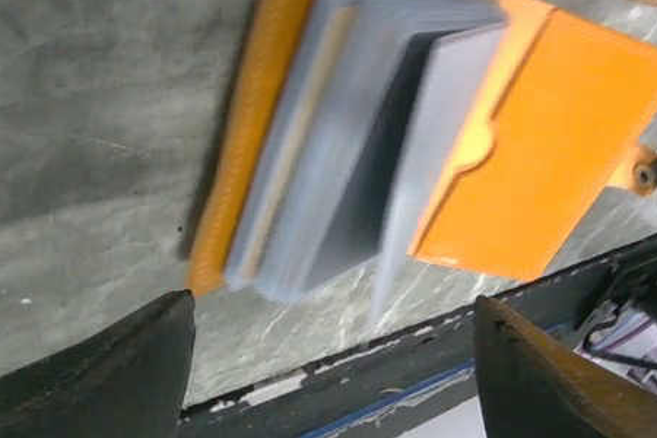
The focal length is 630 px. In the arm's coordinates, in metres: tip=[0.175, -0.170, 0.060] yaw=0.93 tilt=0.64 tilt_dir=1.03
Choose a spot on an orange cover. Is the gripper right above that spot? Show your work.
Orange cover: at (571, 111)
Going straight down, the gripper lands at: (225, 183)
Error right in the image ≈ 0.116 m
Error up in the image ≈ -0.008 m (measured parallel to the ground, though from here the point appears above the landing spot)
Image right, in the arm's axes = (cos(yaw), sin(yaw)) = (cos(0.93), sin(0.93)) = (0.598, 0.802)
Image up, in the arm's axes = (-sin(yaw), cos(yaw)) = (-0.802, 0.598)
Move = error right × image right + error up × image up = 0.116 × (0.598, 0.802) + (-0.008) × (-0.802, 0.598) = (0.076, 0.088) m
Target = tip + move = (0.175, -0.170) + (0.076, 0.088) = (0.251, -0.082) m
Length of the move = √(0.076² + 0.088²) = 0.116 m
Lined up (within 0.02 m)? 0.116 ≥ 0.02, so no
